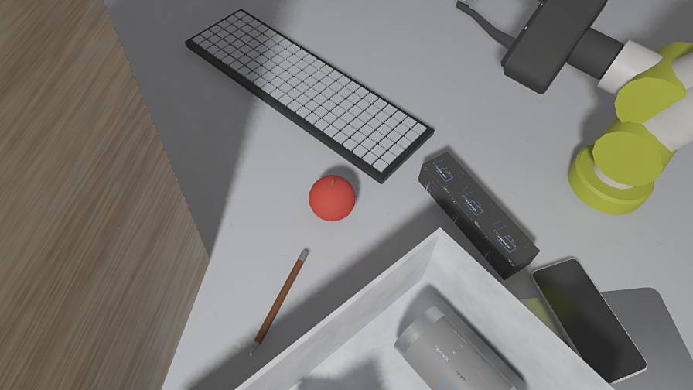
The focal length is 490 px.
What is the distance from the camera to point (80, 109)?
1.036 feet

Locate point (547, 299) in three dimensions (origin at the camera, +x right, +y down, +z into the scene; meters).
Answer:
(0.248, 0.129, 0.609)

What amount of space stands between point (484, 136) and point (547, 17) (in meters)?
0.20

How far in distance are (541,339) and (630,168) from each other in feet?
0.93

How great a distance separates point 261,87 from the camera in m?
0.78

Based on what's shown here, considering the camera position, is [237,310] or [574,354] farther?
[237,310]

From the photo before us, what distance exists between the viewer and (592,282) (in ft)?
2.05

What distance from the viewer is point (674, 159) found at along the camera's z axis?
0.76 m

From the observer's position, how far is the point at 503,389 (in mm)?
490

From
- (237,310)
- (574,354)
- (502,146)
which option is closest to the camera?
(574,354)

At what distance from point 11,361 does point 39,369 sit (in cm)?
3.0

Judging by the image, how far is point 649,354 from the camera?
23.00 inches

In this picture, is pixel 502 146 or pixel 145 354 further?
pixel 502 146

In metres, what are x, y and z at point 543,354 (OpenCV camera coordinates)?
(0.198, 0.160, 0.494)

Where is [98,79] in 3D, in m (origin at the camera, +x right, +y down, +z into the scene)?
(-0.166, -0.077, 0.329)

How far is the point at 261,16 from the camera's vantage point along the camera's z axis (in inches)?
35.85

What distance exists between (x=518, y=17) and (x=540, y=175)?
0.38 m

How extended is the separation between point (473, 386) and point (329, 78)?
1.689 feet

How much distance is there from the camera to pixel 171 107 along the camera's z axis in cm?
77.3

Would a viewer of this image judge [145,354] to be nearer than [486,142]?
Yes

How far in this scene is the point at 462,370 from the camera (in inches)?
19.58

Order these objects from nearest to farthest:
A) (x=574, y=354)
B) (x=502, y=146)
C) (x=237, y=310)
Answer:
(x=574, y=354) < (x=237, y=310) < (x=502, y=146)

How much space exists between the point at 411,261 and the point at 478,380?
0.13 metres
